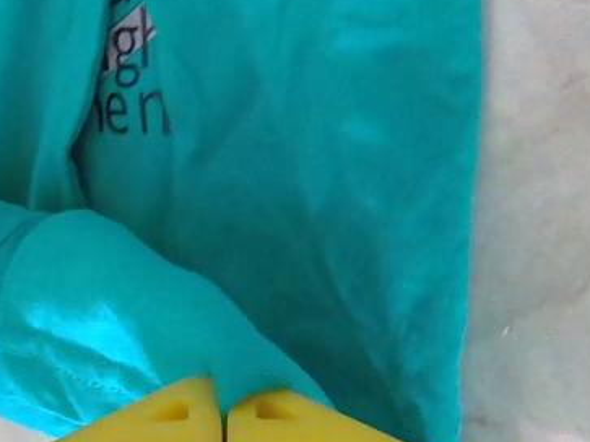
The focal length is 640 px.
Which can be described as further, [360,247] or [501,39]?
[360,247]

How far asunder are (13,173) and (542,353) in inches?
7.10

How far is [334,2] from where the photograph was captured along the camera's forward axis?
0.15m

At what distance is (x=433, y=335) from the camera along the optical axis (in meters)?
0.16

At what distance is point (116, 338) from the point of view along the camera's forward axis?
0.429 ft

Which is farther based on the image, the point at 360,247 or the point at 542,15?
the point at 360,247

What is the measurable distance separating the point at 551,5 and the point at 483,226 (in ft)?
0.17

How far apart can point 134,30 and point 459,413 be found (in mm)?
141

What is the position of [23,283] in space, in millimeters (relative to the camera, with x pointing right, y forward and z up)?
(-68, 154, -16)

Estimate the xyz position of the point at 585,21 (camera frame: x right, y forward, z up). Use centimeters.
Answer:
(5.8, 13.3, 4.0)

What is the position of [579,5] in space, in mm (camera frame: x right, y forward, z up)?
(57, 133, 43)

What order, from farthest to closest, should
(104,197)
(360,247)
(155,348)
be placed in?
(104,197) > (360,247) > (155,348)

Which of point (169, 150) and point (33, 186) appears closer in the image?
point (169, 150)

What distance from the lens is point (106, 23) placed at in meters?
0.19

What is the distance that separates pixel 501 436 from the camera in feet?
0.55

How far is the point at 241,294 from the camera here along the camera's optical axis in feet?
0.62

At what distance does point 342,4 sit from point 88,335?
9.6 cm

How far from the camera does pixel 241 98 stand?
0.17 meters

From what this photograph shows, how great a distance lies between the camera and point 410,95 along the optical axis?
0.15m

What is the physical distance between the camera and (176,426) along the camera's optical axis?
0.08m

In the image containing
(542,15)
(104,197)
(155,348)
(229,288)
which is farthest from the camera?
(104,197)

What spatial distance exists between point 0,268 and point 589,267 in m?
0.14

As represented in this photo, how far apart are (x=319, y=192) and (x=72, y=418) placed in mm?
84
